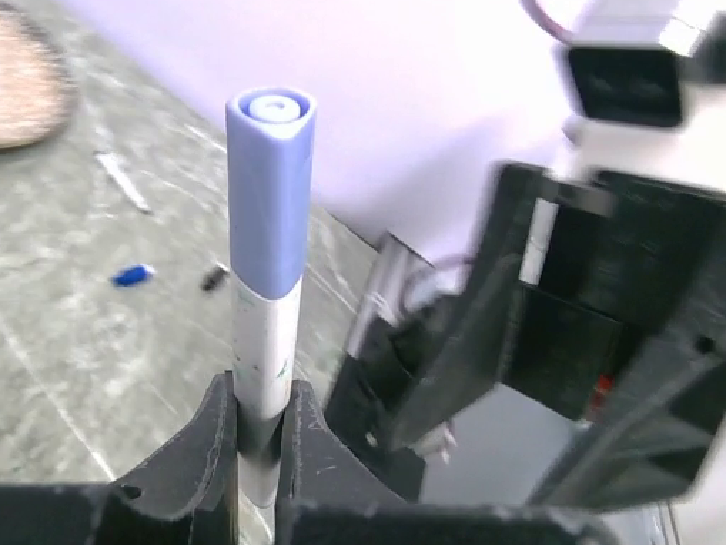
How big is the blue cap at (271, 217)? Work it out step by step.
Actual size ~ 3.4 cm
Edge pixels: (271, 89), (271, 298)
Size in the image = 298 - 89 = 209 px
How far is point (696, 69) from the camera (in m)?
0.172
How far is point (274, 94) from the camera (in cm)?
8.3
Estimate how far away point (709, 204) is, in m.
0.180
